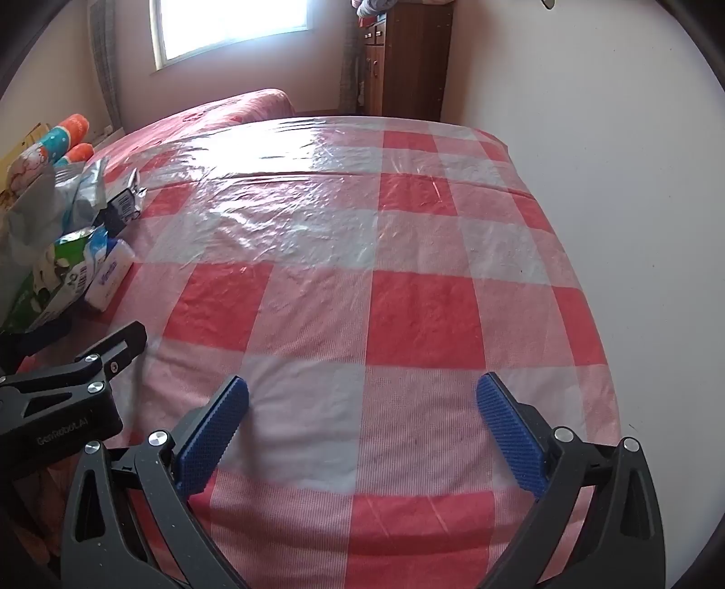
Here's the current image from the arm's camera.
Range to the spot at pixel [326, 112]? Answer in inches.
74.1

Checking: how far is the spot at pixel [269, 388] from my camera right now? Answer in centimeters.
11.6

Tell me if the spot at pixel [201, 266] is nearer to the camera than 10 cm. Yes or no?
No.

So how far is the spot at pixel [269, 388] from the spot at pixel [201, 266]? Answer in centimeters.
9.6

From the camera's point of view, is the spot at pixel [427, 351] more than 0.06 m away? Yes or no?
Yes.

